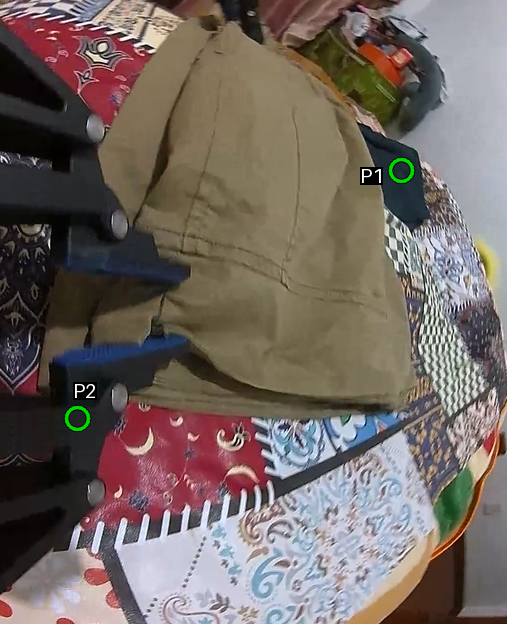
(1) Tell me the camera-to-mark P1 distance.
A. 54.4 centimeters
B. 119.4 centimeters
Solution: A. 54.4 centimeters
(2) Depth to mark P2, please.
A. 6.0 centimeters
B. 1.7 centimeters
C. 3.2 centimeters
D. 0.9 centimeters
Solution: A. 6.0 centimeters
